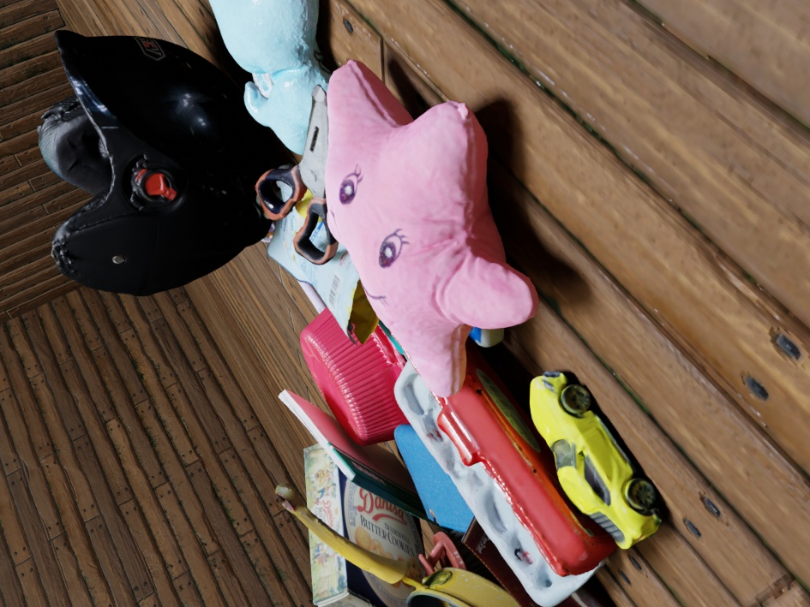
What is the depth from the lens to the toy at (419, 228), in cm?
43.7
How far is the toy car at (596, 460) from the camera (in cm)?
44.1
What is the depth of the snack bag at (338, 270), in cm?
73.3
